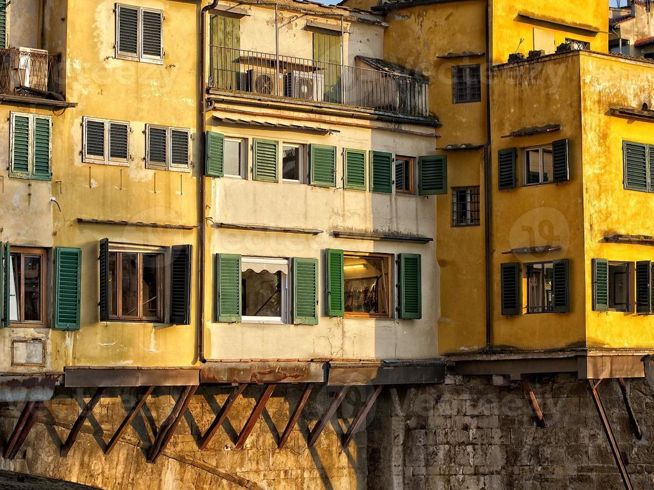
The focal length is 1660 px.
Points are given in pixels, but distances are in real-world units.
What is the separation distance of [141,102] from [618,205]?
10.1 metres

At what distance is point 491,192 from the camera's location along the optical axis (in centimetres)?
3522

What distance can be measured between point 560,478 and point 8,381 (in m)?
11.8

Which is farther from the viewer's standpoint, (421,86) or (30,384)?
(421,86)

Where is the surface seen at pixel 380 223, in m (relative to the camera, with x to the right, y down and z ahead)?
(1.13, -0.45, 35.15)

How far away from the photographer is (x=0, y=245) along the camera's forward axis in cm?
2941

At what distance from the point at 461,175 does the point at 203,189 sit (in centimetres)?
625

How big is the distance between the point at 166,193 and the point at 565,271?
27.2 feet

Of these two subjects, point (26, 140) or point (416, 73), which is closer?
point (26, 140)

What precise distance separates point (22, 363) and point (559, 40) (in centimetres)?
1449

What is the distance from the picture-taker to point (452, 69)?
36.2 metres

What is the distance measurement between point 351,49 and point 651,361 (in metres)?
9.43

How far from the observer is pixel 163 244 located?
31909 mm

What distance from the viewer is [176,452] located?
33.4 m

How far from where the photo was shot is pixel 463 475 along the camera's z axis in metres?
35.3

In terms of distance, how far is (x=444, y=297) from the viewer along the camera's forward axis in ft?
117

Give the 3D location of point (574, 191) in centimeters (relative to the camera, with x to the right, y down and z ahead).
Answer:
(507, -111, 3393)

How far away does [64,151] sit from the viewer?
30.8 meters

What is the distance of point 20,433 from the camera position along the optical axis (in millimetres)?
30818

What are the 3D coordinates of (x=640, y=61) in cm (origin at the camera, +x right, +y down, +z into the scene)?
(663, -388, 3504)

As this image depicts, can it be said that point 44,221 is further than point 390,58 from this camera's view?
No
